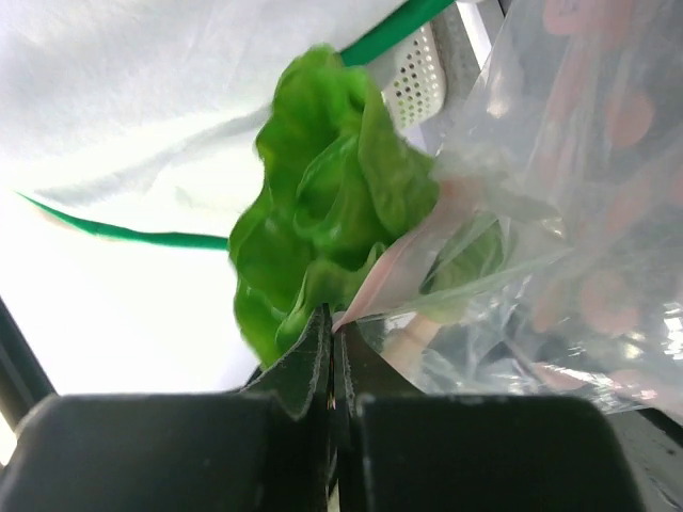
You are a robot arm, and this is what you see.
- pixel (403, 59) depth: 0.50 m
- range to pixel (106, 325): 0.76 m
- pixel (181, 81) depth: 0.29 m
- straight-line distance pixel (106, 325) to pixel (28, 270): 0.16 m
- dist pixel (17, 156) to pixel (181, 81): 0.14 m
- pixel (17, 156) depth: 0.31 m
